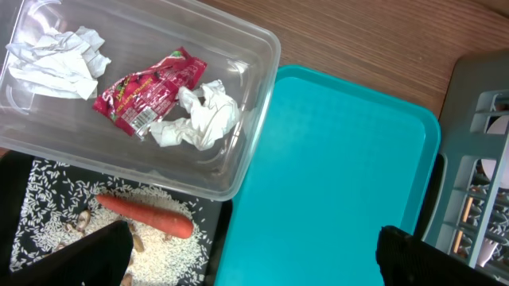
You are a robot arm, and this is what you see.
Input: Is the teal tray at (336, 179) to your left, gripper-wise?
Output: no
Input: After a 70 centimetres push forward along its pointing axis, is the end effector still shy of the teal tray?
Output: no
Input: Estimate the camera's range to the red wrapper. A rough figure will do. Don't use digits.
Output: thirty-two centimetres
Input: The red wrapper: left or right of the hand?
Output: left
